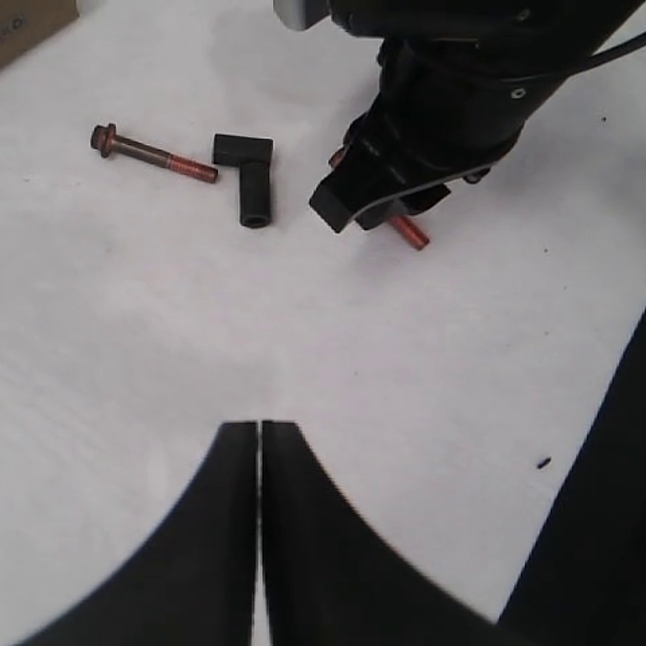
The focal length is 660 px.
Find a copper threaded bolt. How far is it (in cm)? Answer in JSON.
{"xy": [106, 140], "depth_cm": 37.7}
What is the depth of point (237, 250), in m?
0.371
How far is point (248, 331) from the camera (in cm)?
35.7
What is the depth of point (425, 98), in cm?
25.8
